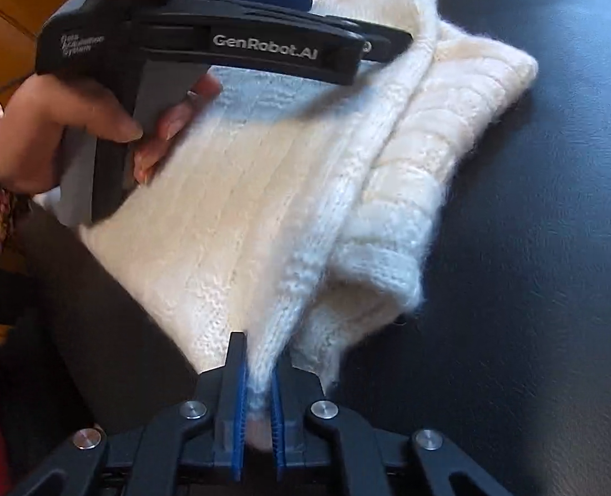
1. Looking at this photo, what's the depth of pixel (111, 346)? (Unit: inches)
Roughly 6.9 inches.
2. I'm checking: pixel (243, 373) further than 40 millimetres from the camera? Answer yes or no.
Yes
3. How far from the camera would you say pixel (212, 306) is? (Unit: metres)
Around 0.128 metres.
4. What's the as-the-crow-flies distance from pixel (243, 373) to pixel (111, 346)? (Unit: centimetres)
Roughly 13.0 centimetres in a straight line.
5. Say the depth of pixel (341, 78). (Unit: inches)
4.5 inches, roughly.
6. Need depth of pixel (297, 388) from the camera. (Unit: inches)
Close to 3.4 inches.
